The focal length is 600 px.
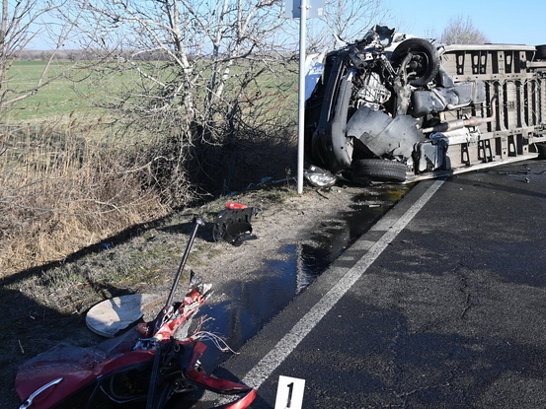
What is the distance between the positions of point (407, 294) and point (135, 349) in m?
2.38

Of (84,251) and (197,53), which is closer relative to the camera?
(84,251)

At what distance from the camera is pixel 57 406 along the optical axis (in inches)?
126

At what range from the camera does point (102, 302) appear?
4.72 meters

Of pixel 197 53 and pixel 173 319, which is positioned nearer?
pixel 173 319

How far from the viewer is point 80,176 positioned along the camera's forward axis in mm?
8167

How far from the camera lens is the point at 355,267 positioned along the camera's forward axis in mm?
5533

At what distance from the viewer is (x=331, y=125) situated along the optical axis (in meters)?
8.33

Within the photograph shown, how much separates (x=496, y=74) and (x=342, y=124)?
397 cm

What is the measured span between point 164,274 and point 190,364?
224cm

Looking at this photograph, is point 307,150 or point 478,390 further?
point 307,150

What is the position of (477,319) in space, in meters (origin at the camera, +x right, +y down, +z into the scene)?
(1.51, 0.85, 4.32)

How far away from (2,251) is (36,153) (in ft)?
4.34

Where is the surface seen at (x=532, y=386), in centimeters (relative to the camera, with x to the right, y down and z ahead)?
(151, 106, 337)

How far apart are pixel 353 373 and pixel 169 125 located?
7517 millimetres

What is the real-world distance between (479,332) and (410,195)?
15.2ft

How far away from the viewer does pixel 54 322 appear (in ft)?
14.6

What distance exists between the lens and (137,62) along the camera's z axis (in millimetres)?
10194

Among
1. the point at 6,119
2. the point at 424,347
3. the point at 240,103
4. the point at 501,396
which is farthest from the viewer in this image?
the point at 240,103

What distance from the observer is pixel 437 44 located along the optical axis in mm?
9495

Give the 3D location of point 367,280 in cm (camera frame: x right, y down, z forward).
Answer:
(83, 66, 519)

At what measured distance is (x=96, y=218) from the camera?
28.0 feet

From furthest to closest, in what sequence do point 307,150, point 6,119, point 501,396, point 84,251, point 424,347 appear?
point 307,150
point 84,251
point 6,119
point 424,347
point 501,396
